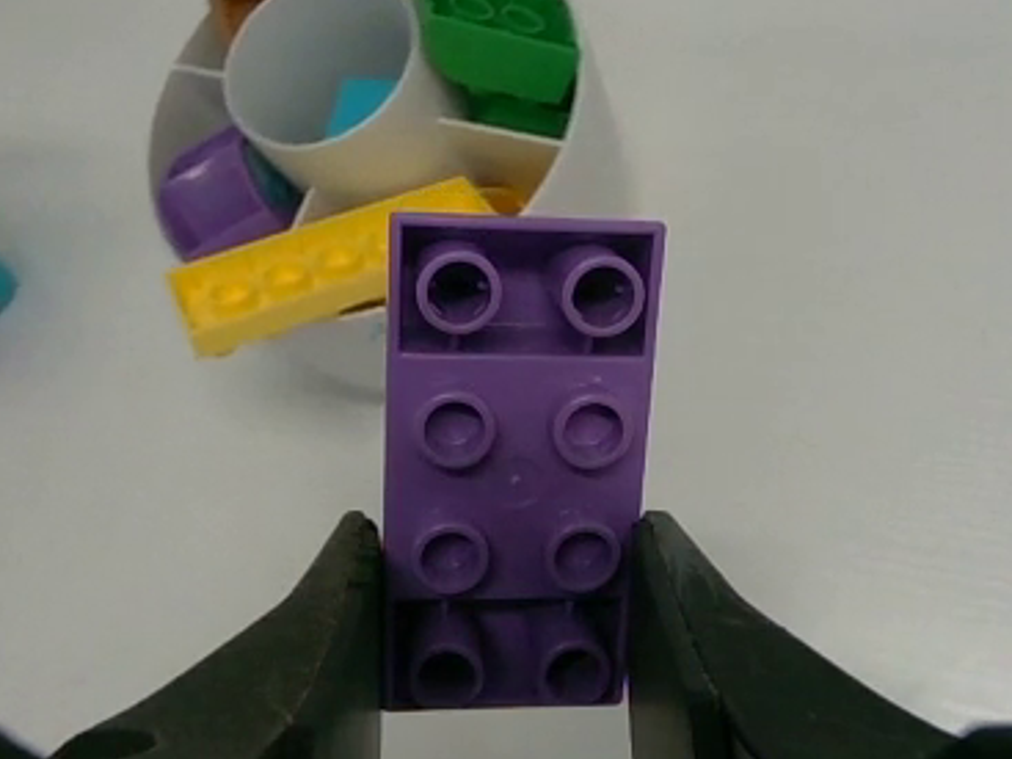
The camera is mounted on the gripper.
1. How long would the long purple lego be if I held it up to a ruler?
63 millimeters
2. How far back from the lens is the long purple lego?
132 millimeters
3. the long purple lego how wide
32 millimeters
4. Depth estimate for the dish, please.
362 millimeters
